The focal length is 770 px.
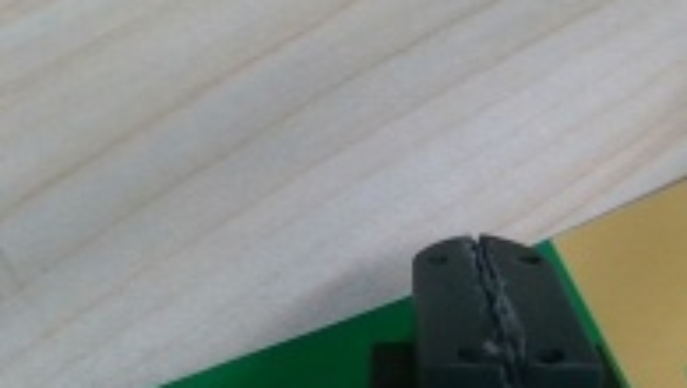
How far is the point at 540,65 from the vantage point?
0.13 m

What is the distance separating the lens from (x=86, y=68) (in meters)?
0.13

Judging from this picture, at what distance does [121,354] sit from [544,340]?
0.205 ft

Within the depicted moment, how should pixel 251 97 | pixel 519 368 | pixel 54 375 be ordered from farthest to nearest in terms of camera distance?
pixel 251 97 → pixel 54 375 → pixel 519 368

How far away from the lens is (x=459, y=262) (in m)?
0.09

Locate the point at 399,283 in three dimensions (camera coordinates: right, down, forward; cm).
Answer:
(0.9, 1.4, 11.6)

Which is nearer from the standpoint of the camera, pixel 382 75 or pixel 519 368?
pixel 519 368

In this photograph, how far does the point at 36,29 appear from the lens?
0.14 m

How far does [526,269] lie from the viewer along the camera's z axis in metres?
0.09

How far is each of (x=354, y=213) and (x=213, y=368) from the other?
0.03m

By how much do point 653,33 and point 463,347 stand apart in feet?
0.29

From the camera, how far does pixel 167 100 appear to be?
129mm

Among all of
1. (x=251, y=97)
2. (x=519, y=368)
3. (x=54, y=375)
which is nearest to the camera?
(x=519, y=368)

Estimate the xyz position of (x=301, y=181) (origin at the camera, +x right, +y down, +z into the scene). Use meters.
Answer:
(-0.006, -0.002, 0.123)

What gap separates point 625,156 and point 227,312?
0.07 meters

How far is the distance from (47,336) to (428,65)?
74mm

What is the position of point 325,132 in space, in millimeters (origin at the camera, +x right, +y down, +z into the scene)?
(-3, -10, 127)

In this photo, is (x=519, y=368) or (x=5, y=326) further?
(x=5, y=326)

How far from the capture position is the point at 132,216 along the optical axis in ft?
0.39

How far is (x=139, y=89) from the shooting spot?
5.11 inches

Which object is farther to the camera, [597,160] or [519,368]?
[597,160]

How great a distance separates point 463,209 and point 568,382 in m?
0.05

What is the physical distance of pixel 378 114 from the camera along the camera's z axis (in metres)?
0.13
